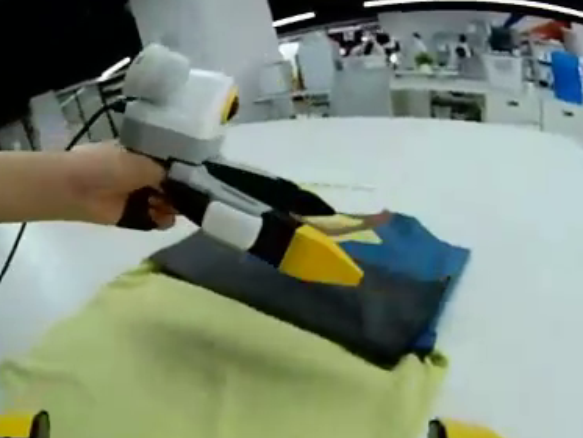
How much farther away does the spot at (469, 38) sit than the spot at (447, 158) (m)? By about 4.08 metres.
How much distance separates the camera from the dark panel at (339, 310) (m)? Around 0.26 metres.
Q: distance between the spot at (433, 50) and the dark panel at (339, 310) (m)? Roughly 6.39 metres.
I'm wondering how far the spot at (469, 38) is from the spot at (107, 409). In m, please. Best guess: 6.58 metres.
